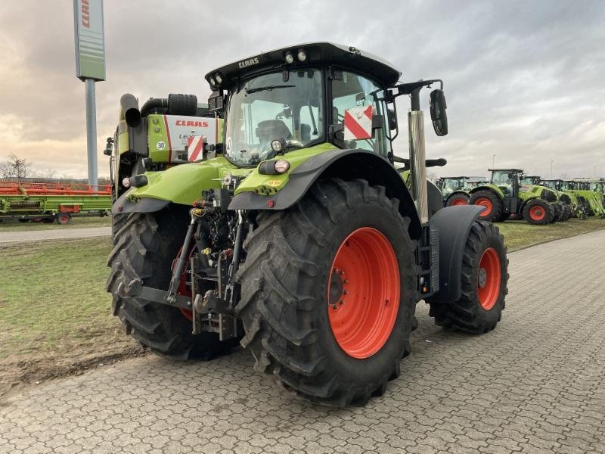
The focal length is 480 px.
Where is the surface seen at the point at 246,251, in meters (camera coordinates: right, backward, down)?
(-0.34, -2.91, 0.15)

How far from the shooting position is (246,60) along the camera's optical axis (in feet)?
12.4

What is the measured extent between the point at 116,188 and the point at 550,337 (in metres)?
8.53

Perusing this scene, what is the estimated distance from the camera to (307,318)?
8.94ft

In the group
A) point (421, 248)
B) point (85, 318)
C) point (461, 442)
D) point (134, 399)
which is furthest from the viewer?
point (85, 318)

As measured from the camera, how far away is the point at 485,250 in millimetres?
4816

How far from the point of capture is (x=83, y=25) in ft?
94.4

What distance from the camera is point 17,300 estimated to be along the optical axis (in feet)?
19.6

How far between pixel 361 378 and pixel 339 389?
0.20 meters

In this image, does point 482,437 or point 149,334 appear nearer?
point 482,437

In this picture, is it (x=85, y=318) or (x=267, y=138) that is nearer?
(x=267, y=138)

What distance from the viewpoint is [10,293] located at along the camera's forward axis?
20.9ft

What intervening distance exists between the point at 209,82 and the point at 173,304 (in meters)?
2.01

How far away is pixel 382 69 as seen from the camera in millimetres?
4031

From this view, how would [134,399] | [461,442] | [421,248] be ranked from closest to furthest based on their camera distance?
[461,442] < [134,399] < [421,248]

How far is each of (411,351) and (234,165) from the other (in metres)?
2.11

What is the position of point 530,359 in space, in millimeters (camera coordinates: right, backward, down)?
(1898, -3992, 1105)

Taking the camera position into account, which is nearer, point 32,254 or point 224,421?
point 224,421

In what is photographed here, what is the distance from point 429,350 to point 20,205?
19446 mm

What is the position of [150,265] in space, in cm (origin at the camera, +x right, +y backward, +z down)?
(-114, -359, 29)

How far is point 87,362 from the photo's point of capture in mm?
3859

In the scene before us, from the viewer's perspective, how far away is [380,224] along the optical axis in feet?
10.9

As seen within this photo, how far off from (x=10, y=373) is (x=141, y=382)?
3.32ft
